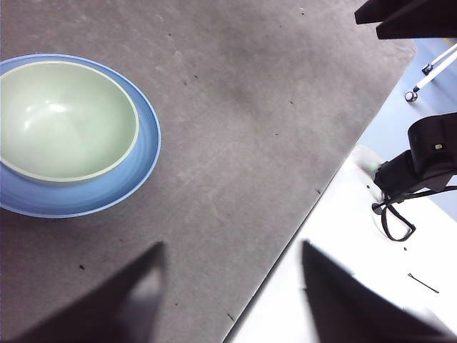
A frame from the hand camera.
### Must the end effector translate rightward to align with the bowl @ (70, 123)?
nope

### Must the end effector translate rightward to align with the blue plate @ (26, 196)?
nope

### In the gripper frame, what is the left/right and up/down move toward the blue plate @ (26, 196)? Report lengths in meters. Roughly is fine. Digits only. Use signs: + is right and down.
-0.18, 0.05

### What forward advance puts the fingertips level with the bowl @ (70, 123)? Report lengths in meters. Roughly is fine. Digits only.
0.23

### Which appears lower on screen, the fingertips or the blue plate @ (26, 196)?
the fingertips

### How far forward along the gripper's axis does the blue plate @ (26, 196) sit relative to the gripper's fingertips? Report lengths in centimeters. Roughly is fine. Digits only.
15

